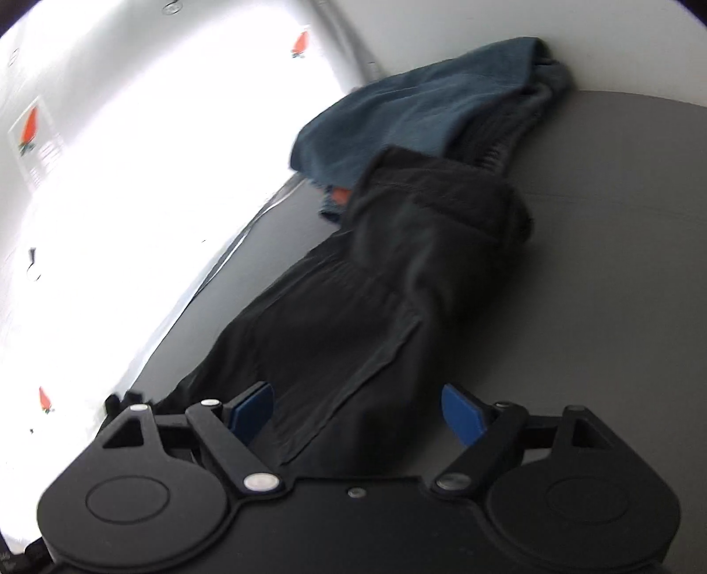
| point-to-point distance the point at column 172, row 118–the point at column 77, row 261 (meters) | 0.27 |
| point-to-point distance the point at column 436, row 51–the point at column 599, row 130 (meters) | 0.33 |
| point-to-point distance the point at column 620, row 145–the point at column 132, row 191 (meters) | 0.64 |
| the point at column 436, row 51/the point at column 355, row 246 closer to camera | point at column 355, row 246 |
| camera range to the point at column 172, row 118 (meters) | 0.40 |
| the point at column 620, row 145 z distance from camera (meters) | 0.22 |
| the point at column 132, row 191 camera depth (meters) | 0.40 |
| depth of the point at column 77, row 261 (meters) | 0.37 |
